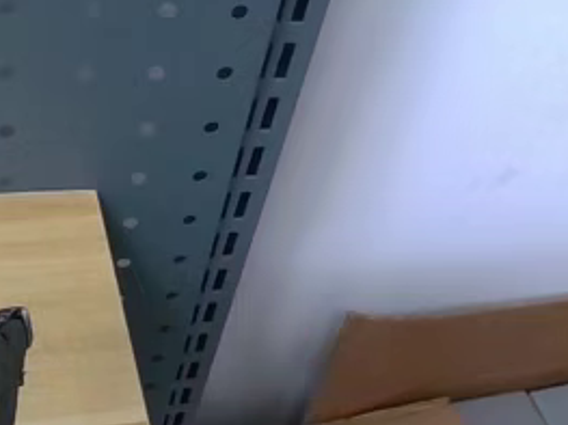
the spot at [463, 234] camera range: 665 mm
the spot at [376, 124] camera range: 523 mm
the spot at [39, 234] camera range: 335 mm
